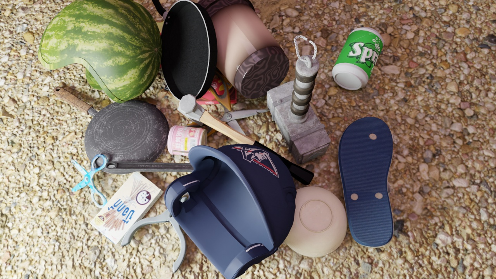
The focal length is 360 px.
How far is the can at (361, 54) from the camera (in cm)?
86.4
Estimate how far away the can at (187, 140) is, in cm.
80.8
